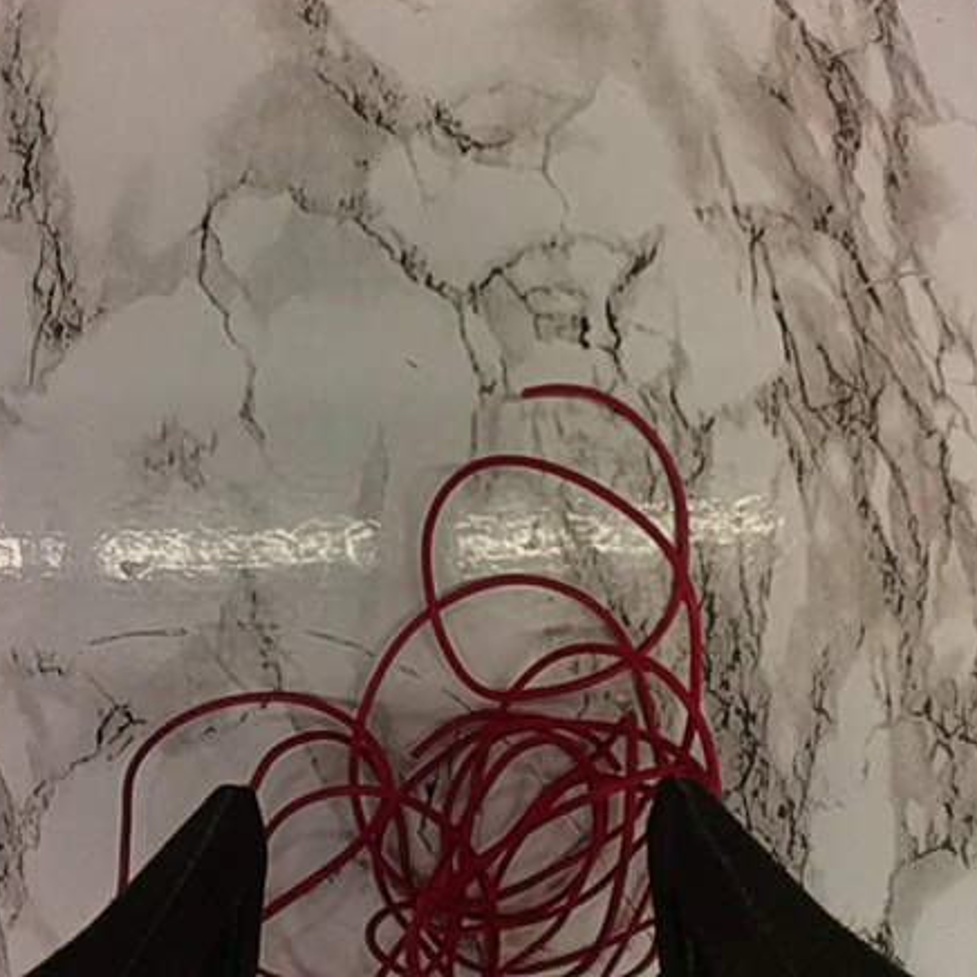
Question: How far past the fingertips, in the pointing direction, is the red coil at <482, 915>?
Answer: approximately 2.3 cm

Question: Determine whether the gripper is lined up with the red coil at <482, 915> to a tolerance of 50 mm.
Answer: nope

